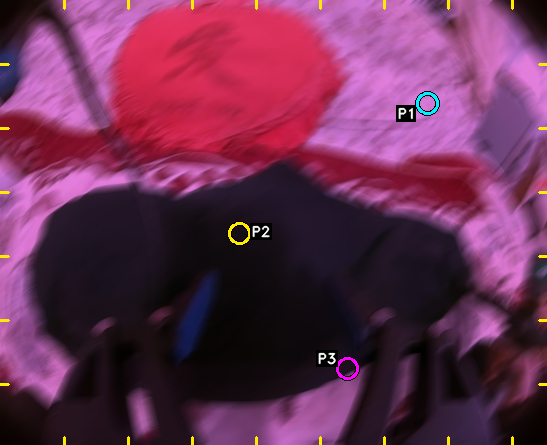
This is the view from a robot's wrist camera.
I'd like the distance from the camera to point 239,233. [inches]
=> Roughly 6.4 inches.
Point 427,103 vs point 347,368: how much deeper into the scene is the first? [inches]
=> Approximately 11.2 inches.
